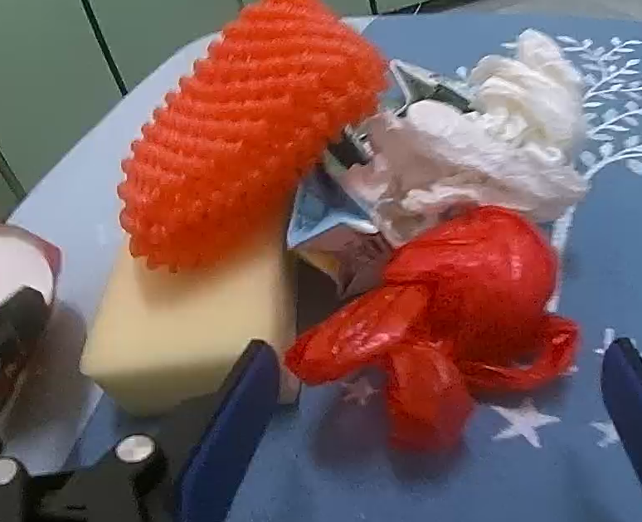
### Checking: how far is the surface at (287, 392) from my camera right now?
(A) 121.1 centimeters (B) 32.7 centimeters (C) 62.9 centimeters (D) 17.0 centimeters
(D)

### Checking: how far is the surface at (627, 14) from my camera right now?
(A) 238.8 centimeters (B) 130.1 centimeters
(B)

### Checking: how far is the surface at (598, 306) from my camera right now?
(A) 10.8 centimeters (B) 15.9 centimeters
(B)

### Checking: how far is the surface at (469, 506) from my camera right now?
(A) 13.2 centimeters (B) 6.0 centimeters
(A)

